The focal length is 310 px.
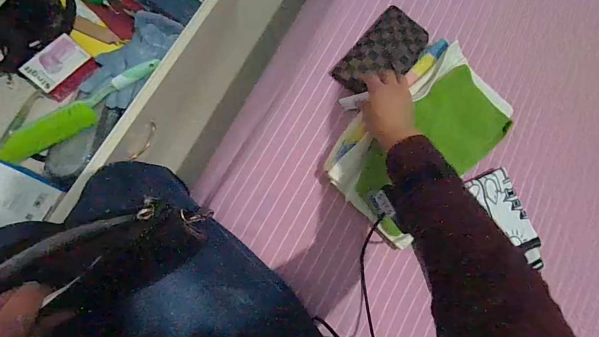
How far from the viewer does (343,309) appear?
0.50 meters

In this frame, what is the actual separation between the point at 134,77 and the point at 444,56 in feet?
2.15

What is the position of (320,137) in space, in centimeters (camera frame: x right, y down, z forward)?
(3.5, -5.3, 53.4)

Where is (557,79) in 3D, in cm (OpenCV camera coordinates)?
(48.0, -16.6, 60.2)

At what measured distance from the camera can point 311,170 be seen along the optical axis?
20.72 inches

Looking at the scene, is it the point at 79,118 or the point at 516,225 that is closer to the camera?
the point at 516,225

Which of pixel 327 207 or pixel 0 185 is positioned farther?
pixel 0 185

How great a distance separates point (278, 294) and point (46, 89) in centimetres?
69.3

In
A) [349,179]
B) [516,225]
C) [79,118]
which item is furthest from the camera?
[79,118]

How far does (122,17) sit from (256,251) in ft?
2.23

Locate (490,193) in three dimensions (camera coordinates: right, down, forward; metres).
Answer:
(0.334, 0.044, 0.557)

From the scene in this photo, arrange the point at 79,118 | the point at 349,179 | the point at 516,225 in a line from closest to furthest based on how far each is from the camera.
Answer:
the point at 349,179 → the point at 516,225 → the point at 79,118

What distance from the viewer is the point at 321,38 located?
0.59 m

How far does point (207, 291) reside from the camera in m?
0.37

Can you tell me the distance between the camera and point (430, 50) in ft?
1.84

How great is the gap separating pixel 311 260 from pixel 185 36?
56.2 cm

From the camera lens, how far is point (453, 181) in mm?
371

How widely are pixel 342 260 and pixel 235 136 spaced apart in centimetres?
30.8

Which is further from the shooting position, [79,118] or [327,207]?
[79,118]

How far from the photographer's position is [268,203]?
0.51 metres

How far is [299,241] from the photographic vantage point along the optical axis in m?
0.51

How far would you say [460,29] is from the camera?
60.8cm

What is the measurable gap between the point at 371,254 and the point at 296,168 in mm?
192
